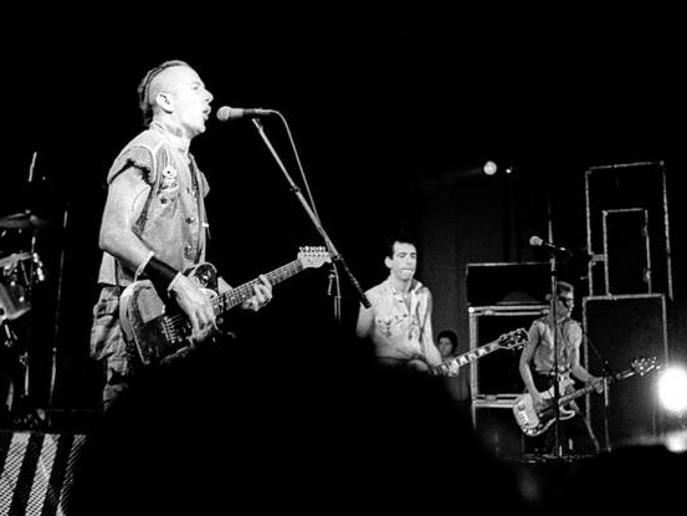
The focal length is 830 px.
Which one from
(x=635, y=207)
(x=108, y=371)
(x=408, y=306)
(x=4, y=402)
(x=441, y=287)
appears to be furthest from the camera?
(x=441, y=287)

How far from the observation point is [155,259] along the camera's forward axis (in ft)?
9.67

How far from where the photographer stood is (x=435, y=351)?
5.89 metres

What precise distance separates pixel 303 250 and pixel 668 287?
238 inches

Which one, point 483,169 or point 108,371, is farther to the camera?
point 483,169

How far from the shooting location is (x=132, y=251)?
9.68 feet

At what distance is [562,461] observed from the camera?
556 cm

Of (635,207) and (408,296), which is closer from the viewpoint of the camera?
(408,296)

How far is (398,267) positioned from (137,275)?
133 inches

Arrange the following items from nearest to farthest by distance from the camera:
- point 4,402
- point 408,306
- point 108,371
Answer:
point 108,371 → point 408,306 → point 4,402

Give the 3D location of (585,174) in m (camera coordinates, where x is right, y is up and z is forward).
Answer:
(2.77, 0.95, 9.42)

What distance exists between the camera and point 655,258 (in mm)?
9194

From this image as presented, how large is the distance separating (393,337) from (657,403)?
3.85 metres

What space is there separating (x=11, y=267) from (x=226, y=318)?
4301 mm

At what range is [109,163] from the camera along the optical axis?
24.0 feet

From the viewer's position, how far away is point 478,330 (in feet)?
27.8

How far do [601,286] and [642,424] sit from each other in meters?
2.01

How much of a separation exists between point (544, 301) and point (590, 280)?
3.76ft

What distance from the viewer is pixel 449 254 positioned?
1112 centimetres

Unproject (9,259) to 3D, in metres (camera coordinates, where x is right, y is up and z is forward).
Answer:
(-2.73, -0.01, 6.81)

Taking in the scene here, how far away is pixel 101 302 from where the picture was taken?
3.03m

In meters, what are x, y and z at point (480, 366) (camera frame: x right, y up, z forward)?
(1.42, -1.12, 8.57)

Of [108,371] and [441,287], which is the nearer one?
[108,371]
